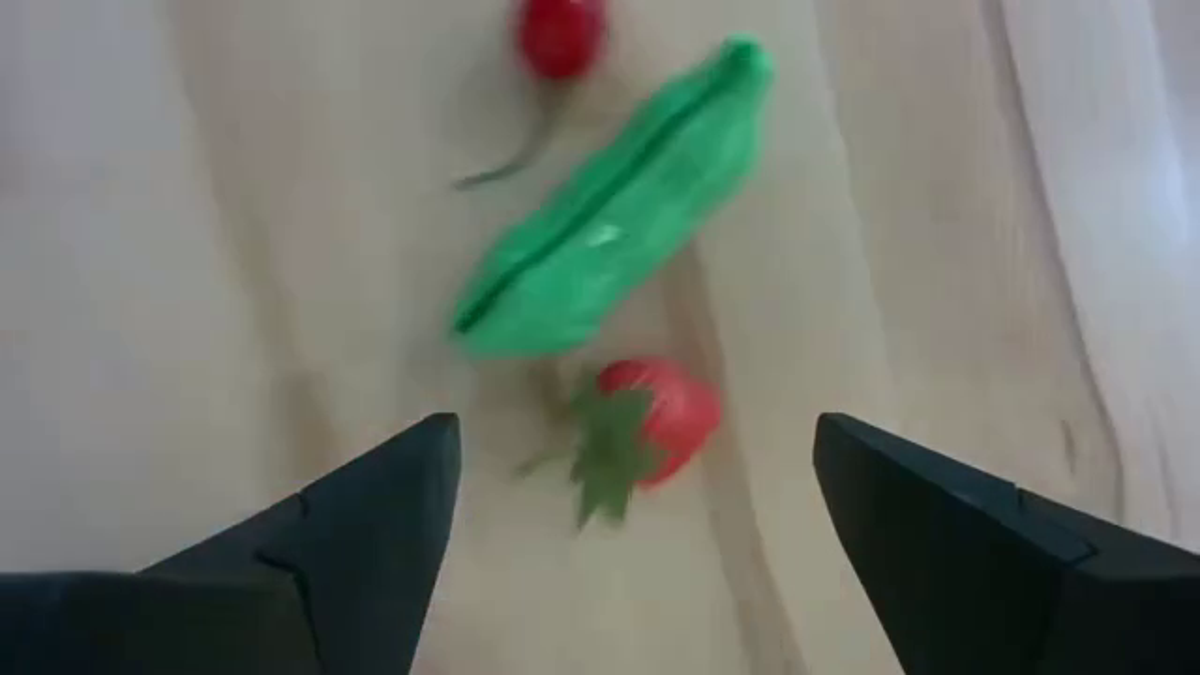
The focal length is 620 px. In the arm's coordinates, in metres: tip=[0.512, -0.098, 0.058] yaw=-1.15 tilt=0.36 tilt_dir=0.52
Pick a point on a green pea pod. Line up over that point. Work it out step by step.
Green pea pod: at (627, 209)
Spot straight below the gripper: (648, 410)
Gap right in the picture ≈ -0.005 m
Gap up in the picture ≈ 0.047 m
Picture right, in the arm's axes = (cos(yaw), sin(yaw)) = (cos(-1.15), sin(-1.15)) = (0.408, -0.913)
Picture up, in the arm's axes = (-sin(yaw), cos(yaw)) = (0.913, 0.408)
Move = gap right × picture right + gap up × picture up = -0.005 × (0.408, -0.913) + 0.047 × (0.913, 0.408) = (0.041, 0.024) m
Target = tip + move = (0.512, -0.098) + (0.041, 0.024) = (0.553, -0.074) m
Length of the move = √(0.041² + 0.024²) = 0.048 m
Already lined up (within 0.02 m)? 0.048 ≥ 0.02, so no
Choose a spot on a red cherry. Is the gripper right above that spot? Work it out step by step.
Red cherry: at (544, 34)
Spot straight below the gripper: (648, 410)
Gap right in the picture ≈ -0.025 m
Gap up in the picture ≈ 0.092 m
Picture right, in the arm's axes = (cos(yaw), sin(yaw)) = (cos(-1.15), sin(-1.15)) = (0.408, -0.913)
Picture up, in the arm's axes = (-sin(yaw), cos(yaw)) = (0.913, 0.408)
Move = gap right × picture right + gap up × picture up = -0.025 × (0.408, -0.913) + 0.092 × (0.913, 0.408) = (0.074, 0.060) m
Target = tip + move = (0.512, -0.098) + (0.074, 0.060) = (0.586, -0.038) m
Length of the move = √(0.074² + 0.060²) = 0.095 m
Lined up (within 0.02 m)? 0.095 ≥ 0.02, so no
